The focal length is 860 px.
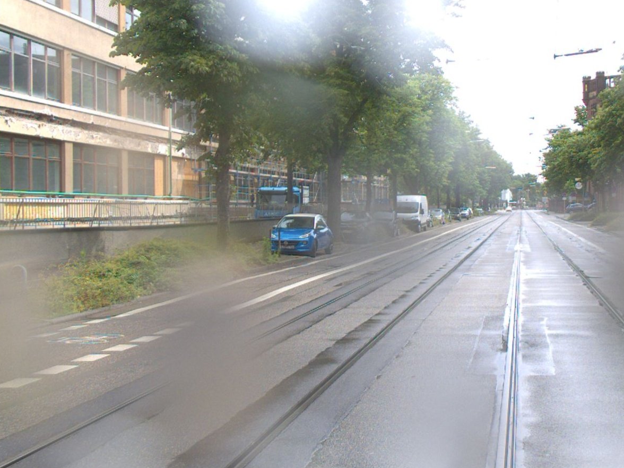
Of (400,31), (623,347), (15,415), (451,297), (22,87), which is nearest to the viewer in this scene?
(15,415)

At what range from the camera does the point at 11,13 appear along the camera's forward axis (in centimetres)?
3675

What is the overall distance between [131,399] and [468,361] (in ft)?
10.8

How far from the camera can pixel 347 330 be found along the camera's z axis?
36.0ft

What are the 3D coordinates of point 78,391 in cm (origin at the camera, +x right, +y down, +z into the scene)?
(-208, 134, 785)

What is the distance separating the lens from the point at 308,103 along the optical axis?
3289 cm

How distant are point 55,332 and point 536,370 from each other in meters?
7.15

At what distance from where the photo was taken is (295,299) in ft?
50.4

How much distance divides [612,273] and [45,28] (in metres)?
29.3

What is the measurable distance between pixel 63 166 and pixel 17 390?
114ft

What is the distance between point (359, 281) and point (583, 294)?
5.13 meters

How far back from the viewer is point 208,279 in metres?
19.9

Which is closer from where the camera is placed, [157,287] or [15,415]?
[15,415]

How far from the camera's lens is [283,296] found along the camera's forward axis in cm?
1586

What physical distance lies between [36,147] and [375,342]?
35.2 metres

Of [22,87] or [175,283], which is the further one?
[22,87]

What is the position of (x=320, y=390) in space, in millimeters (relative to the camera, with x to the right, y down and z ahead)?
(72, 1272, 7341)

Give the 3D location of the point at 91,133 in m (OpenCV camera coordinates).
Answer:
(-11.02, -4.78, 43.64)

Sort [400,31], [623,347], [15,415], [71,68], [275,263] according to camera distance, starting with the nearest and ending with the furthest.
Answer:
[15,415], [623,347], [275,263], [400,31], [71,68]

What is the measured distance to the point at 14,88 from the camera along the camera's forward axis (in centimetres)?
3732

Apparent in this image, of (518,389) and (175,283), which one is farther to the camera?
(175,283)

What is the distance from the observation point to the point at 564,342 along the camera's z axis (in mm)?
9622

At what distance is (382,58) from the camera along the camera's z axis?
108 ft
